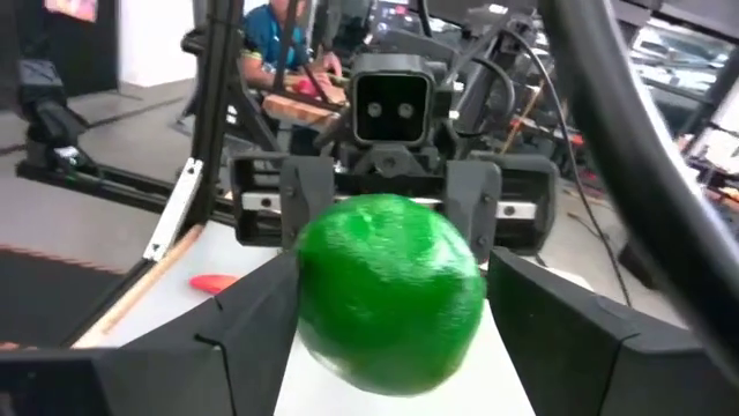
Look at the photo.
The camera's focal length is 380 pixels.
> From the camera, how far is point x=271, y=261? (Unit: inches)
3.8 inches
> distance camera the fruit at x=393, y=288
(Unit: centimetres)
9.9 centimetres
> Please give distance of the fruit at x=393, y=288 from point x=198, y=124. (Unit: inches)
19.9 inches
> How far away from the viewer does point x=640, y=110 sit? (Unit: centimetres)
3.9 centimetres
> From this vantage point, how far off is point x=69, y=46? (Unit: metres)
2.804 metres
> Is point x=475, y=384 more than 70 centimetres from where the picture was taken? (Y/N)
N
